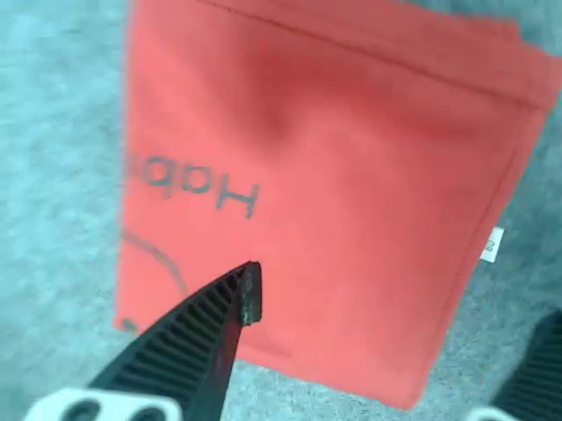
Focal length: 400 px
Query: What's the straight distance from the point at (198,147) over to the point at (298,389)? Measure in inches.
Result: 5.7 in
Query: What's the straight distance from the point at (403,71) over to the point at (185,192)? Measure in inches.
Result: 4.0 in
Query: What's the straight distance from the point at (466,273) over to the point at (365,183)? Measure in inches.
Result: 2.6 in
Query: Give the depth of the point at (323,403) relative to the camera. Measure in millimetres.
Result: 223 mm
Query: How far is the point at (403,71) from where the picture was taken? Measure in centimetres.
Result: 14.7 cm
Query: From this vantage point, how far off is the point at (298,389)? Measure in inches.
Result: 8.7 in
